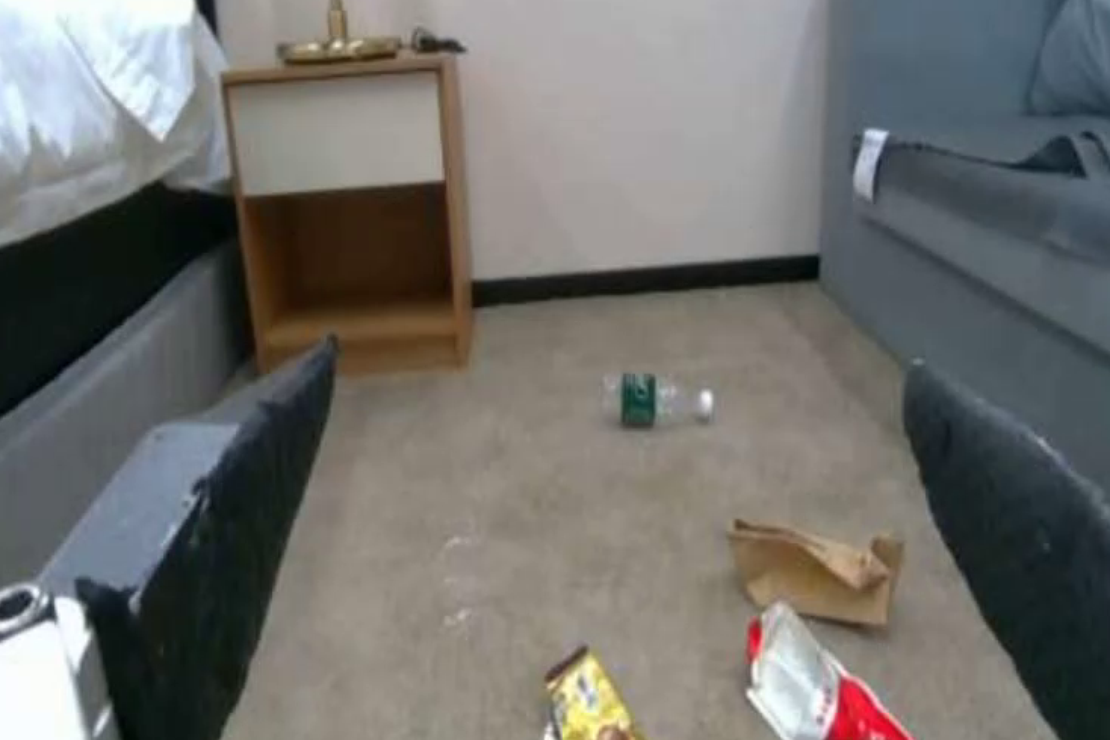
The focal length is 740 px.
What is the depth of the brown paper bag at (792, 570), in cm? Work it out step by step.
True span ≈ 16.8 cm
Edges: (736, 564), (895, 583)
Span in pixels = √((895 - 736)² + (583 - 564)²) = 160 px
Depth = focal length × true span / span in pixels = 740 × 16.8 / 160 = 77.7 cm
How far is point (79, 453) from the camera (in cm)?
91.2
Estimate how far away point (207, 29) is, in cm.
151.3
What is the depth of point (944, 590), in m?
0.851
